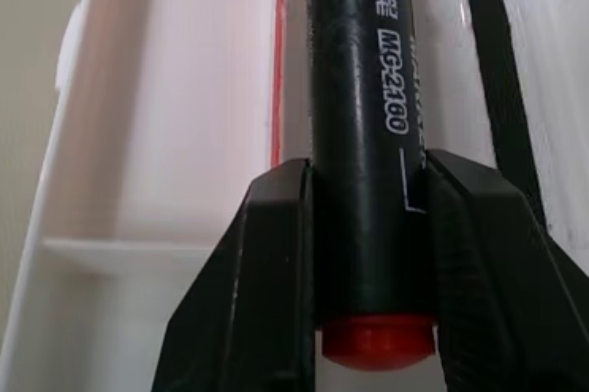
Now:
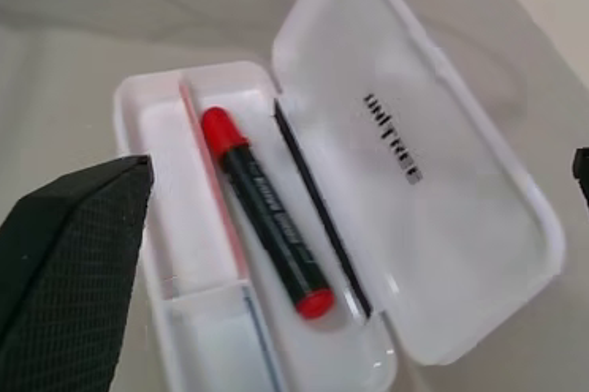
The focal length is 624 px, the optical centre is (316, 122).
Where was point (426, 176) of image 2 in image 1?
out of view
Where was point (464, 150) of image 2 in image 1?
out of view
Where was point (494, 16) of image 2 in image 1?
out of view
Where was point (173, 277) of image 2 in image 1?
[122, 171]
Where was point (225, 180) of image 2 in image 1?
[309, 1]
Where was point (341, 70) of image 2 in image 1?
out of view
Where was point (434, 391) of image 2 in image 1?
out of view
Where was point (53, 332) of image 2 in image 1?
on the gripper
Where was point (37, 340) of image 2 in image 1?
on the gripper
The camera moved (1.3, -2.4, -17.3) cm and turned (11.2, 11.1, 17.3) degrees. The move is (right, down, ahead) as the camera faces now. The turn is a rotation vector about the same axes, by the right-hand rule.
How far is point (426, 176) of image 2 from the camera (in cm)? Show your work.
Match in image 1: out of view, so can't triangulate
Depth ≈ 25.9 cm
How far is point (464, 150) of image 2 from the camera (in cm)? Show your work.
Match in image 1: out of view, so can't triangulate
Depth ≈ 24.2 cm
